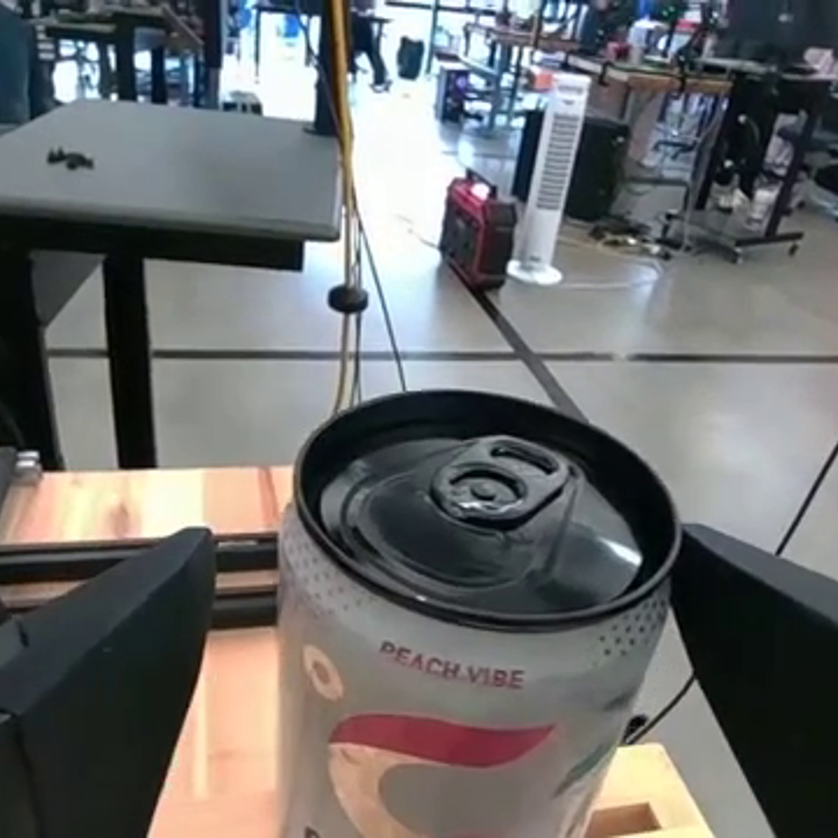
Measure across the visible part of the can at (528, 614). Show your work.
Physical size: about 5.2 cm
Edge pixels: (280, 614), (666, 614)
Size in the image = 666 - 280 = 386 px
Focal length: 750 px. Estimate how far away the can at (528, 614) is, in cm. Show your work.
Distance from the camera = focal length * physical size / size in the image = 750 * 5.2 / 386 = 10.1 cm
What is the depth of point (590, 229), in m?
4.383
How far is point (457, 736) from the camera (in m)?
0.093
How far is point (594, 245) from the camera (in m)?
4.156
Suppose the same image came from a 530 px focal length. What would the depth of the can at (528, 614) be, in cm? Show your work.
Distance from the camera = focal length * physical size / size in the image = 530 * 5.2 / 386 = 7.1 cm
